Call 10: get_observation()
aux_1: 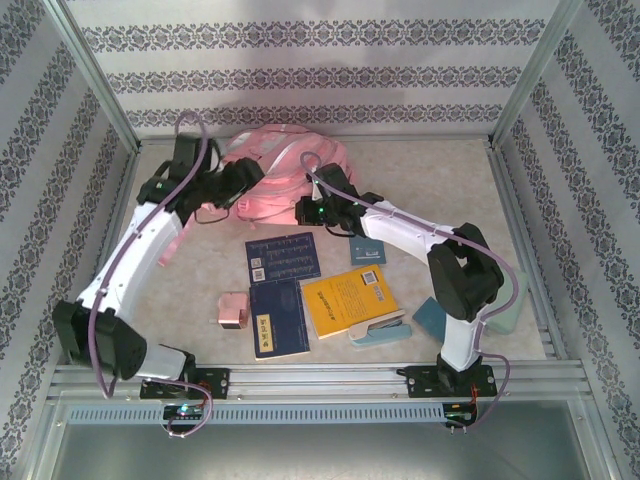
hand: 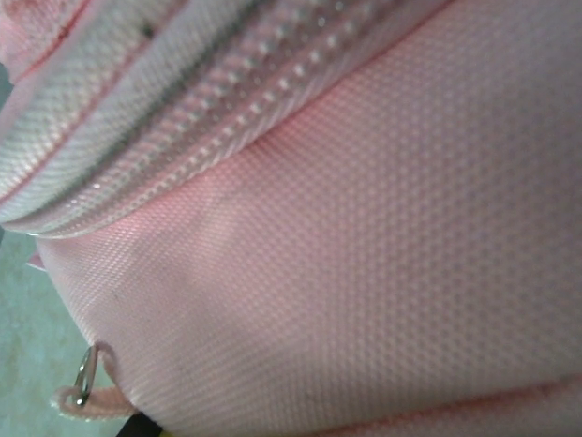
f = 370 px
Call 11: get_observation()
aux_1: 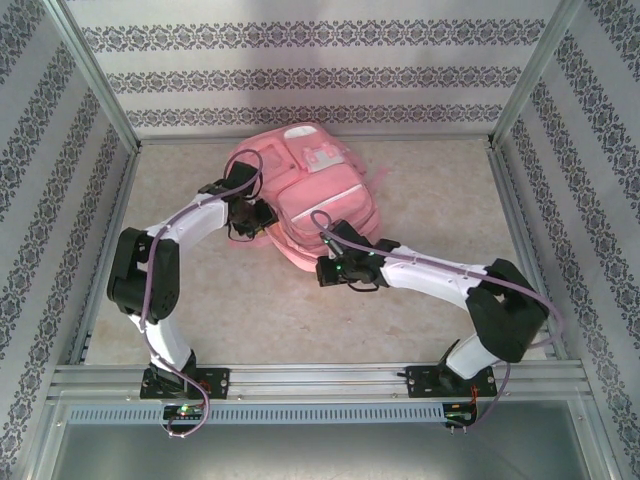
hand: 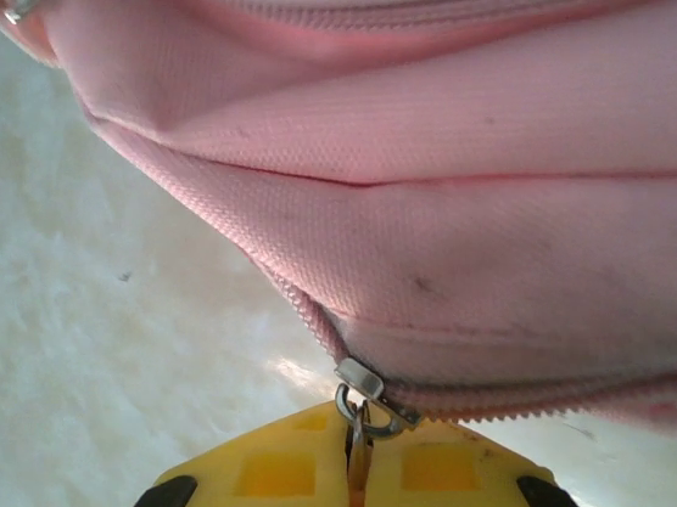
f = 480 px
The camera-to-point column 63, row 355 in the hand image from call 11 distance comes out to 23 cm.
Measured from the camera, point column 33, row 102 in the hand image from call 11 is 23 cm away.
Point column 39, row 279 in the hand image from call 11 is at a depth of 23 cm.
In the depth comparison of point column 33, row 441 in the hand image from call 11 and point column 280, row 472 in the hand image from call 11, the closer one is point column 280, row 472 in the hand image from call 11.
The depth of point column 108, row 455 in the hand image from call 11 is 22 cm.
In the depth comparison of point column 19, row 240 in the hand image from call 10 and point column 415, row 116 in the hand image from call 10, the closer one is point column 415, row 116 in the hand image from call 10.
